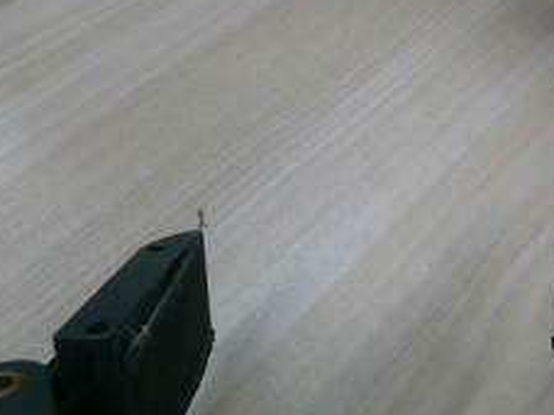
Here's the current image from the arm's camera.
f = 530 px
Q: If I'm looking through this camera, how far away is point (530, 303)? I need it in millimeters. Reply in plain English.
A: From where the picture was taken, point (530, 303) is about 121 millimeters away.
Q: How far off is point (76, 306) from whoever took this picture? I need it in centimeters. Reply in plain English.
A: Relative to the camera, point (76, 306) sits at a depth of 12.7 centimeters.
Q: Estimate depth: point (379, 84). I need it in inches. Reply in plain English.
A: Point (379, 84) is at a depth of 6.2 inches.
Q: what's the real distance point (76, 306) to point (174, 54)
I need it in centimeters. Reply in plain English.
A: Taking depth into account, point (76, 306) and point (174, 54) are 8.0 centimeters apart.
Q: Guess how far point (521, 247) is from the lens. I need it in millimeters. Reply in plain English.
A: The z-distance from the camera to point (521, 247) is 128 millimeters.
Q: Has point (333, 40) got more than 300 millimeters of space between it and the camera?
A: no
